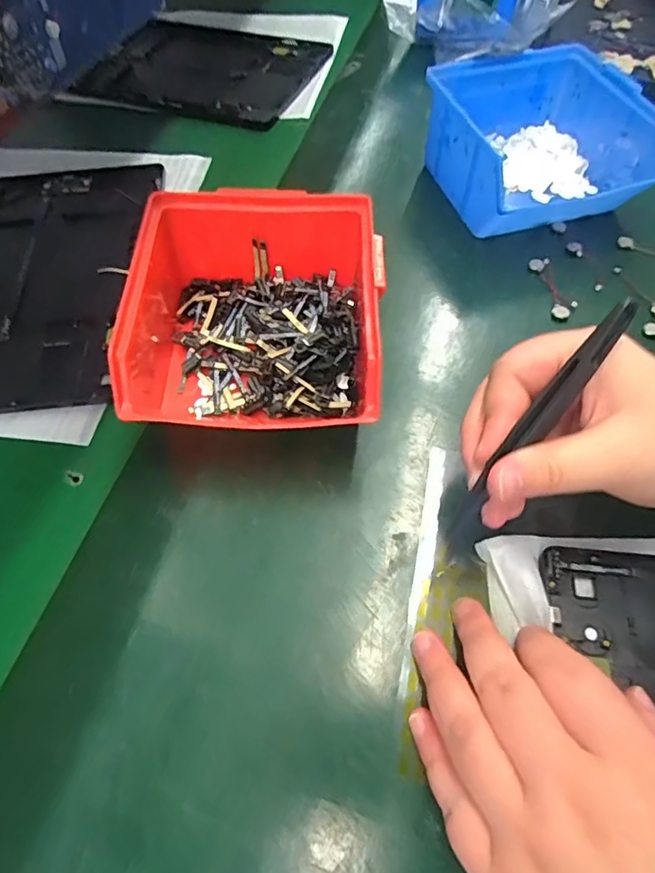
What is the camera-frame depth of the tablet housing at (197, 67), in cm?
52.1
